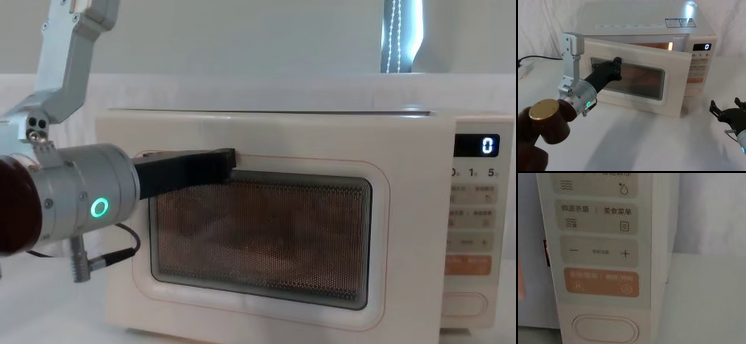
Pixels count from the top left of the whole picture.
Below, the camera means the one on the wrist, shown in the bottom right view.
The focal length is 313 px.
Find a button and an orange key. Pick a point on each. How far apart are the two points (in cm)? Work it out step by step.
Button: at (603, 327), depth ≈ 26.4 cm
Orange key: at (602, 283), depth ≈ 24.2 cm
Gap across the image ≈ 3.8 cm
Depth gap = 26.4 − 24.2 = 2.2 cm
Total distance = √(gap across the image² + depth gap²) = √(3.8² + 2.2²) = 4.4 cm
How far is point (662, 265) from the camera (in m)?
0.317
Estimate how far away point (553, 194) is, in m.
0.210
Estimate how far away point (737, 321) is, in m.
0.359
